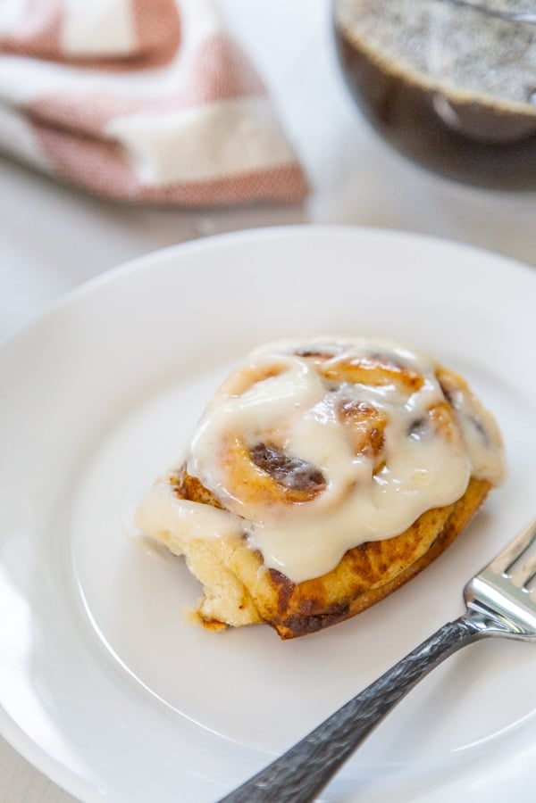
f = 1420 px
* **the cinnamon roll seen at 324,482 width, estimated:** 3.1 inches
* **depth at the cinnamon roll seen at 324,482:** 13.3 inches
